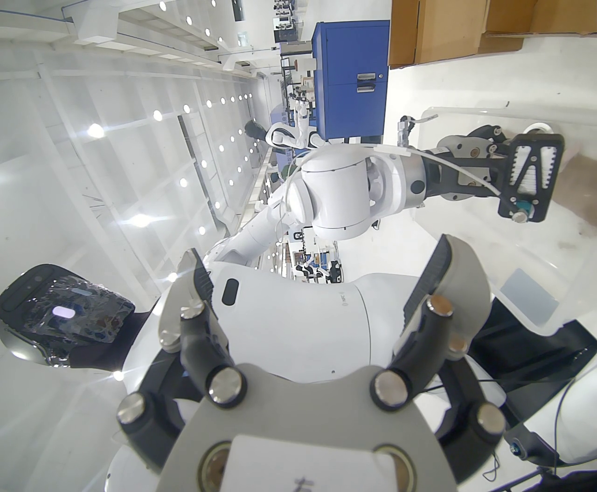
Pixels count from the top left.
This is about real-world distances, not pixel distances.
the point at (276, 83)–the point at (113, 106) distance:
4.95 meters
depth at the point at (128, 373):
0.37 meters
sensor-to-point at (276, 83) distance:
6.98 meters
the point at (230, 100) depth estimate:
7.15 meters
